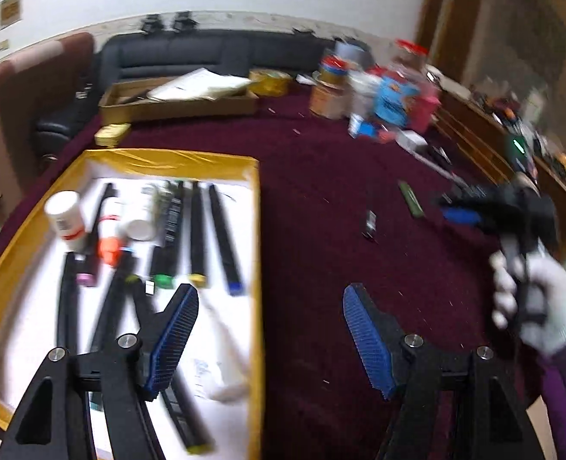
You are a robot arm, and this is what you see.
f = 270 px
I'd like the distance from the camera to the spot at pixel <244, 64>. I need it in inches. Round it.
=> 52 in
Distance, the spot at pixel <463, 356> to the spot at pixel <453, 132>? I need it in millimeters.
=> 1446 mm
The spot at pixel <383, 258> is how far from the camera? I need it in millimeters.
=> 282 mm
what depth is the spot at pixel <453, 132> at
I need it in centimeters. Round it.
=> 111 cm
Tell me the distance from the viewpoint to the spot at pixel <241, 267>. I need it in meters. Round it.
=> 0.23 m
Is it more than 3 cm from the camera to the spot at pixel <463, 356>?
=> yes
